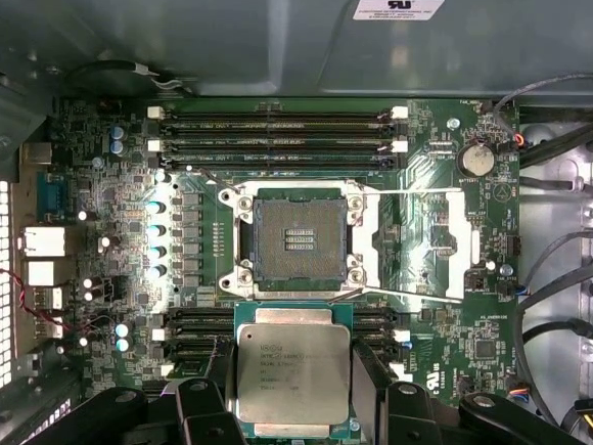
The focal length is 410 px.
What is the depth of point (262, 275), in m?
0.259
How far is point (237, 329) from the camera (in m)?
0.152
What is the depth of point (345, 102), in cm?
25.9
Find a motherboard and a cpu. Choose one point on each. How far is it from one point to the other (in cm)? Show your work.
Motherboard: pixel (101, 221), depth: about 26.1 cm
Cpu: pixel (293, 372), depth: about 15.1 cm
Difference in the image plane: about 13.1 cm
Depth difference = 26.1 - 15.1 = 11.0 cm
Total distance = sqrt(difference in the image plane^2 + depth difference^2) = sqrt(13.1^2 + 11.0^2) = 17.1 cm
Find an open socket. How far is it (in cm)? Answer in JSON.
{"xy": [302, 241], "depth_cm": 25.8}
